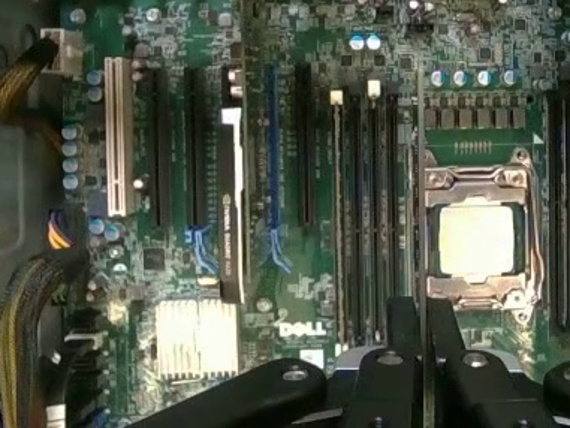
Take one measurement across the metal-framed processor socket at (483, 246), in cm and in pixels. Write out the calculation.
Physical size ≈ 8.3 cm
Edge pixels: (482, 167), (485, 311)
Apparent size = sqrt((485 - 482)^2 + (311 - 167)^2) = 144 px
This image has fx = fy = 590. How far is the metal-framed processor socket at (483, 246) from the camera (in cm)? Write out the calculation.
Distance = focal length * physical size / apparent size = 590 * 8.3 / 144 = 34.0 cm
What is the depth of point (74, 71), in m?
0.318
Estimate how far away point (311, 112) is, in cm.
33.3
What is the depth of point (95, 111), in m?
0.326
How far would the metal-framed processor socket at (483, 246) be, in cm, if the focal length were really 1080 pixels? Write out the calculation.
Distance = focal length * physical size / apparent size = 1080 * 8.3 / 144 = 62.2 cm
